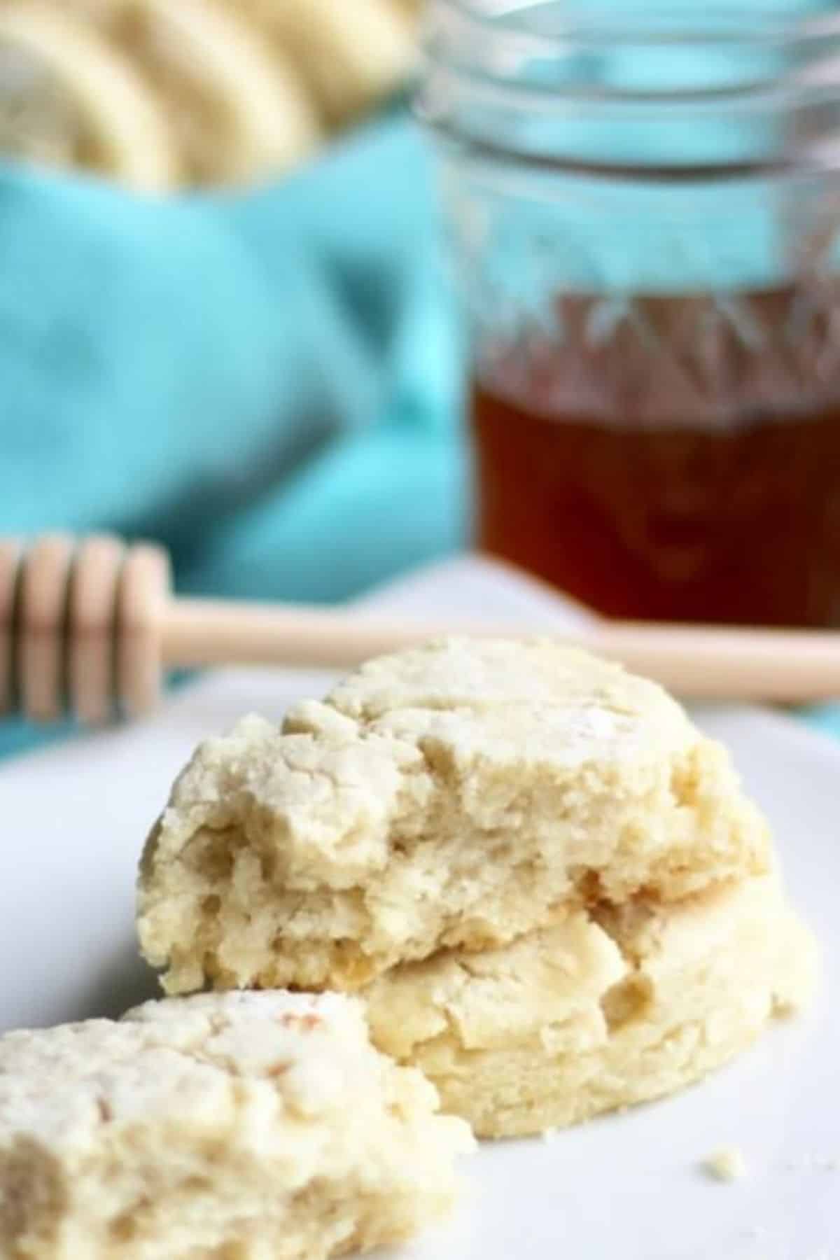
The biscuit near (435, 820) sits 314 mm from the camera.
